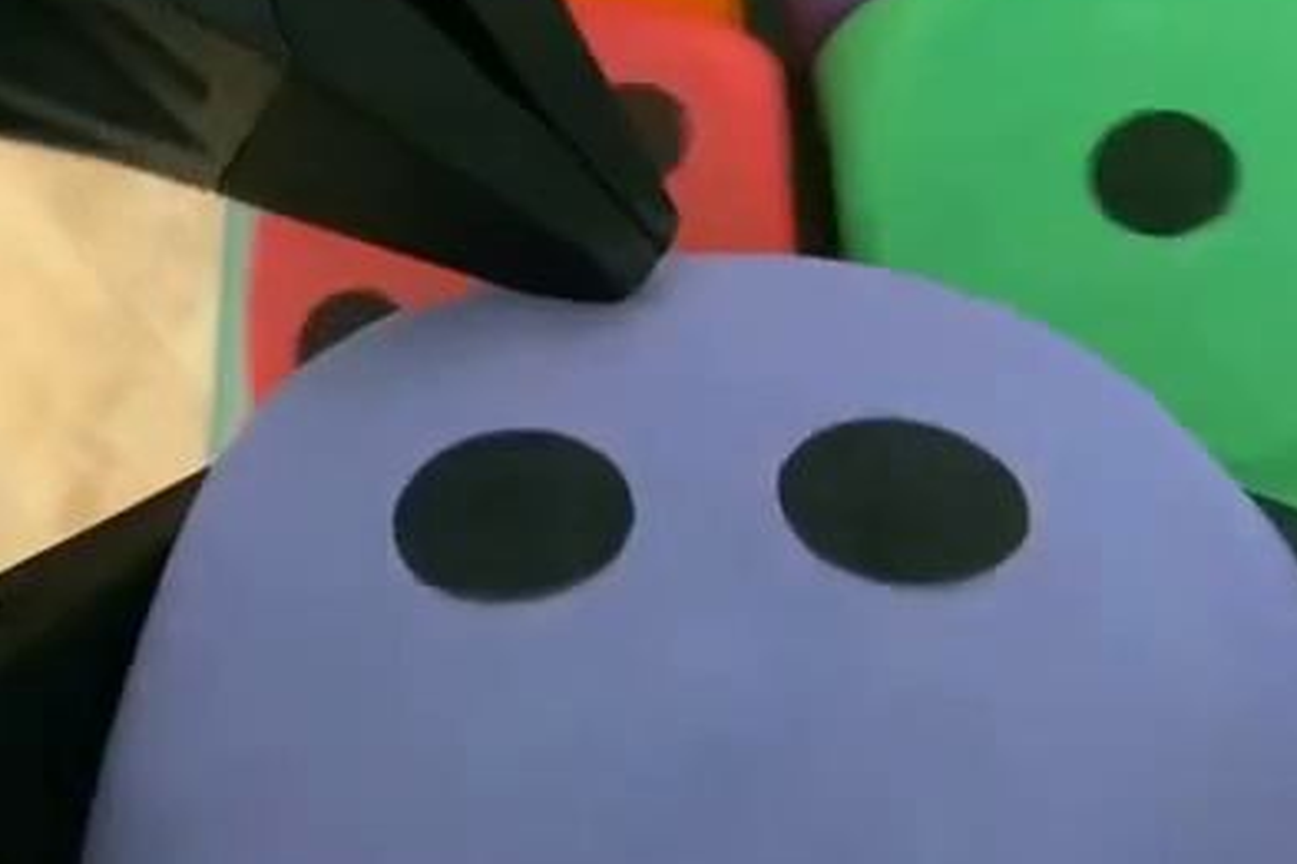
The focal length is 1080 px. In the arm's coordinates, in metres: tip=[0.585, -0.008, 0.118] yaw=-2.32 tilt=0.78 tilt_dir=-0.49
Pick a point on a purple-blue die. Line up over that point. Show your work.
Purple-blue die: at (756, 597)
Going straight down, the gripper lands at: (680, 479)
Gap right in the image: about 0.011 m
Gap up in the image: about -0.017 m
Image right, in the arm's axes = (cos(yaw), sin(yaw)) = (cos(-2.32), sin(-2.32)) = (-0.681, -0.732)
Image up, in the arm's axes = (-sin(yaw), cos(yaw)) = (0.732, -0.681)
Move = gap right * image right + gap up * image up = 0.011 * (-0.681, -0.732) + (-0.017) * (0.732, -0.681) = (-0.020, 0.004) m
Target = tip + move = (0.585, -0.008) + (-0.020, 0.004) = (0.565, -0.004) m
Length of the move = sqrt((-0.020)^2 + 0.004^2) = 0.02040 m
Lined up before moving (within 0.02 m)? 0.02040 >= 0.02, so no
